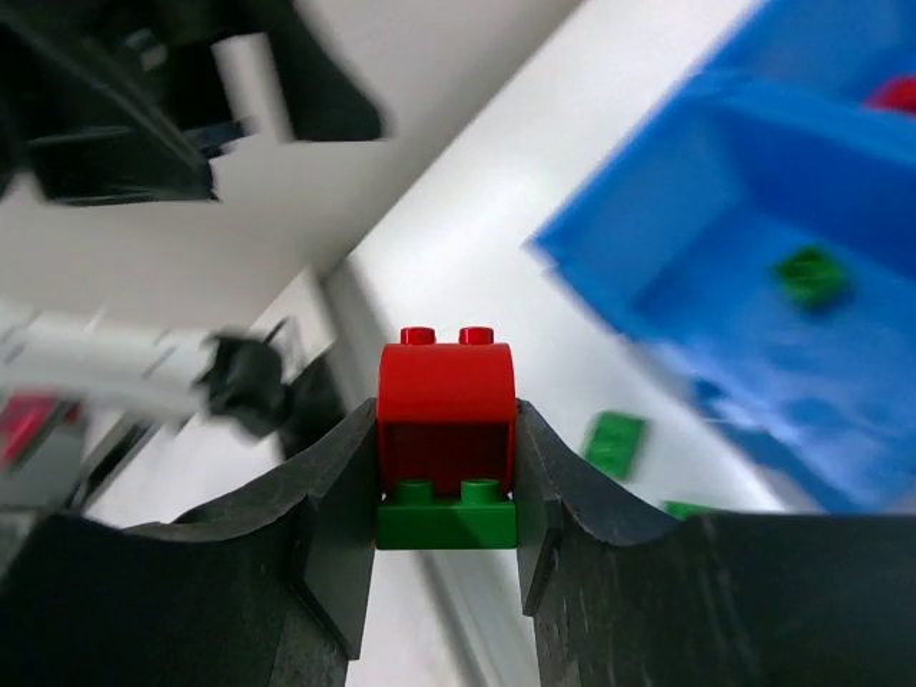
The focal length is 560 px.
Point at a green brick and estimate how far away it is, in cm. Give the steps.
Location: (619, 432)
Edges: (591, 436), (637, 451)
Size in pixels = √((637 - 591)² + (451 - 436)²) = 48 px
Real size ≈ 3.3 cm
Distance = focal length · real size / size in pixels = 560 · 3.3 / 48 = 38.5 cm
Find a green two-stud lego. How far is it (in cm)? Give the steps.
Location: (812, 278)
Edges: (795, 252), (829, 302)
Size in pixels = √((829 - 795)² + (302 - 252)²) = 60 px
Real size ≈ 3.7 cm
Distance = focal length · real size / size in pixels = 560 · 3.7 / 60 = 34.5 cm
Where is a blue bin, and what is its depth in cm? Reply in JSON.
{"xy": [765, 163], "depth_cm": 35.5}
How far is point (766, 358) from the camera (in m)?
0.361
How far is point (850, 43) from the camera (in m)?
0.392
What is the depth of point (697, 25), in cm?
55.1
